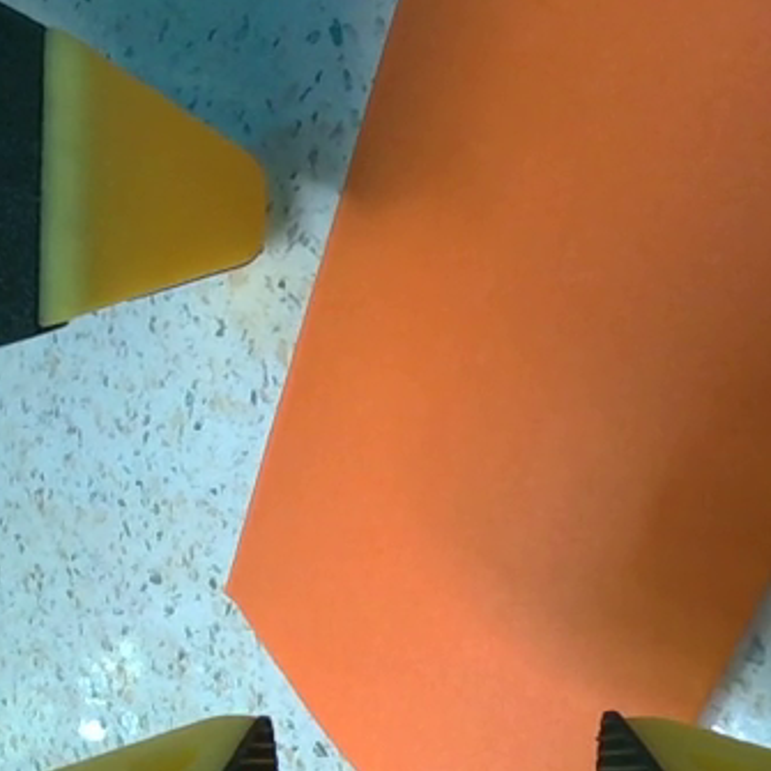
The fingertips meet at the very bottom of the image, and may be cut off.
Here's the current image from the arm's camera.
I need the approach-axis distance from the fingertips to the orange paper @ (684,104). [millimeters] 58 millimeters
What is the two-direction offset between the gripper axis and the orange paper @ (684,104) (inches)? right: 1.3 inches, then up: 2.3 inches
